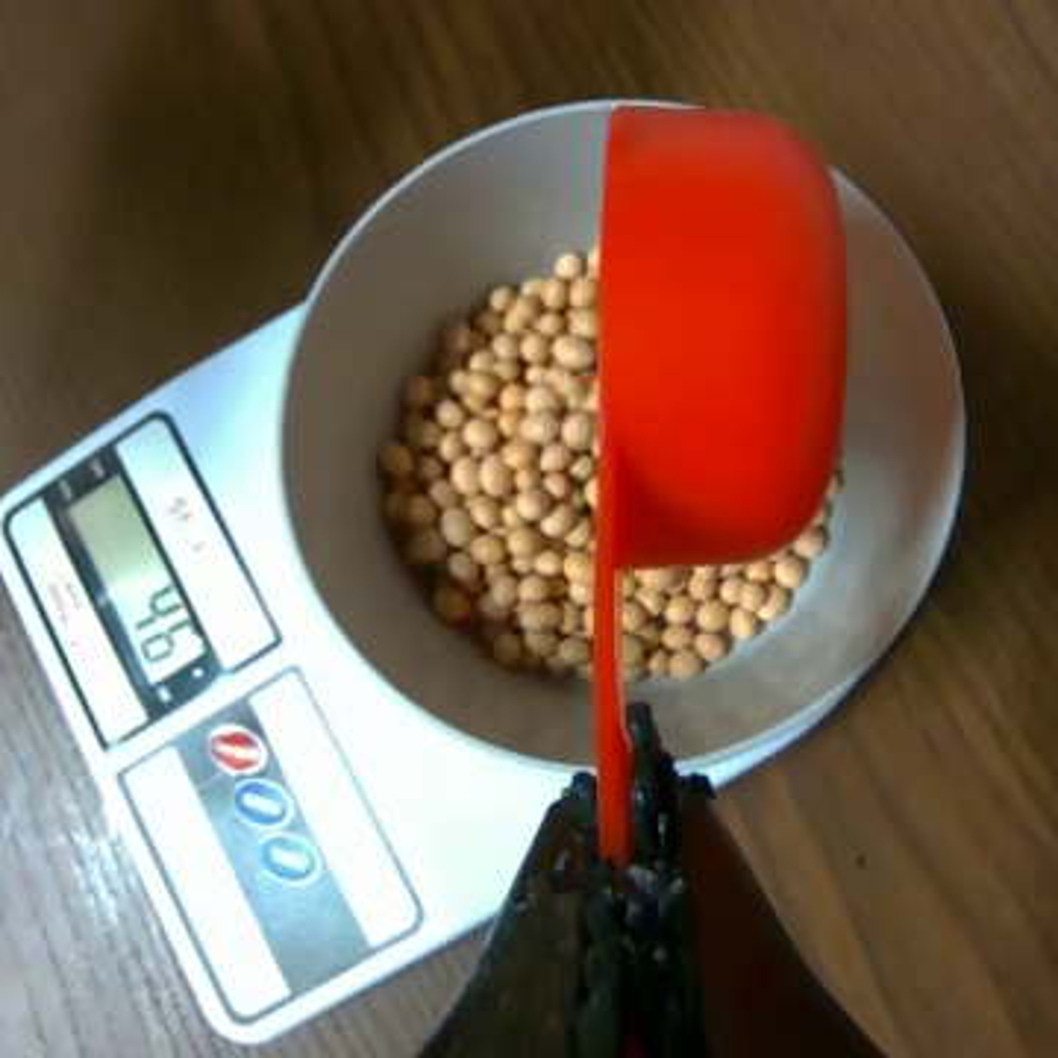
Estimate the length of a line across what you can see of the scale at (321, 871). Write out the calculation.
Actual size ≈ 15.0 cm
Edges: (115, 421), (422, 953)
Size in pixels = √((422 - 115)² + (953 - 421)²) = 614 px
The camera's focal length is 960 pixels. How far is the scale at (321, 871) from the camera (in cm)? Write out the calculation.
Depth = focal length × actual size / size in pixels = 960 × 15.0 / 614 = 23.5 cm
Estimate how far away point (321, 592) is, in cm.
16.4
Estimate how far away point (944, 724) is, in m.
0.235
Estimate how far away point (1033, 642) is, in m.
0.236
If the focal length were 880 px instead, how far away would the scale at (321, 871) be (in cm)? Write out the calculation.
Depth = focal length × actual size / size in pixels = 880 × 15.0 / 614 = 21.5 cm
